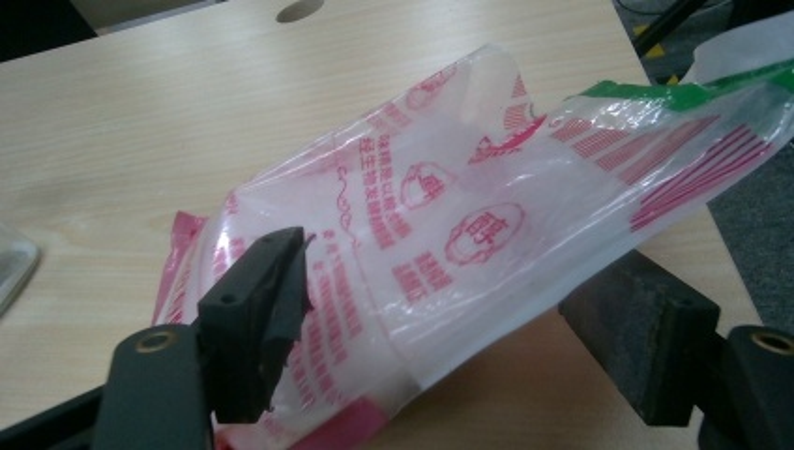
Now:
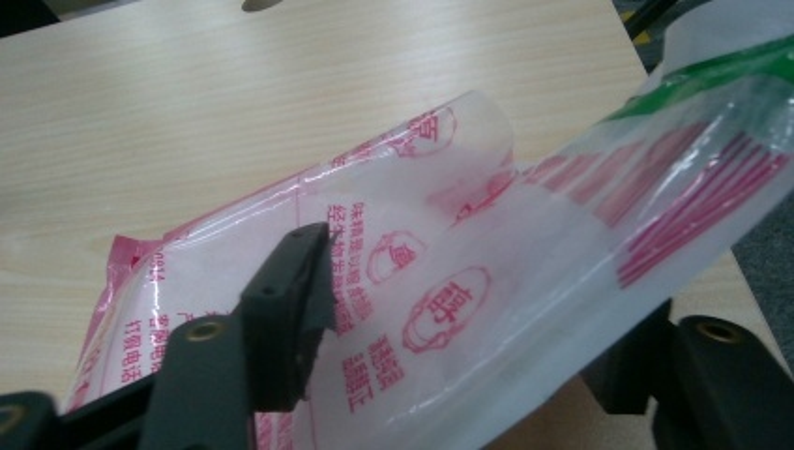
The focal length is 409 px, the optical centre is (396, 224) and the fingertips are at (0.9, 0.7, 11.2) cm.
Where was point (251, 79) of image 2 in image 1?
[288, 81]
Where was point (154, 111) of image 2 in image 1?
[199, 110]
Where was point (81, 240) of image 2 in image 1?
[139, 220]
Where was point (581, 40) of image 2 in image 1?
[587, 45]
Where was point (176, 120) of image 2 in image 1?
[220, 117]
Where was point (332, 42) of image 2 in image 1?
[361, 48]
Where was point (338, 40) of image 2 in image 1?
[366, 46]
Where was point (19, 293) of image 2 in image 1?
[88, 263]
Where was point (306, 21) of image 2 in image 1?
[337, 30]
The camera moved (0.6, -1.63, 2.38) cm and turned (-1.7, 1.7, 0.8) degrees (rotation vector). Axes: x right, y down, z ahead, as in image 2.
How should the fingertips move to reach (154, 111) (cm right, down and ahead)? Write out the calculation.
Match in image 1: (199, 110)
Lens distortion: small
Without the rotation = (199, 110) rotated by (1.7, -1.7, -0.8) degrees = (180, 98)
Shift in x = 180 - 154 = 26 px
Pixels from centre = 180 - 396 = -216 px
Depth = (focal length · move right - pixels from centre · move ahead) / shift = (409 · 0.6 - (-216) · 2.38) / 26 = (245.4 - (-514.08)) / 26 = 759.48 / 26 = 29.2 cm
Right of the camera ≈ -17.4 cm
Down from the camera ≈ -8.2 cm
Offset = (right, down, depth) - fingertips = (-17.4, -8.2, 29.2) - (0.9, 0.7, 11.2) = (-18.3, -8.9, 18.0) cm
Would closing now pinch that exact spot? no
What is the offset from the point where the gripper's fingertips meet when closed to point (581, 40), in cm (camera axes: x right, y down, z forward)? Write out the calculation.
Match in image 1: (587, 45)
Lens distortion: small
Without the rotation = (587, 45) rotated by (1.7, -1.7, -0.8) degrees = (572, 30)
Shift in y = 30 - 40 = -10 px
Pixels from centre = 30 - 224 = -194 px
Depth = (focal length · move down - pixels from centre · move ahead) / shift = (409 · (-1.63) - (-194) · 2.38) / (-10) = (-666.67 - (-461.72)) / (-10) = -204.95 / (-10) = 20.5 cm
Right of the camera = (x - centre x) · depth / focal length = (581 - 396) · 20.5 / 409 = 9.3 cm
Down from the camera = (y - centre y) · depth / focal length = (40 - 224) · 20.5 / 409 = -9.2 cm
Offset = (right, down, depth) - fingertips = (9.3, -9.2, 20.5) - (0.9, 0.7, 11.2) = (8.4, -9.9, 9.3) cm
Would closing now pinch that exact spot? no
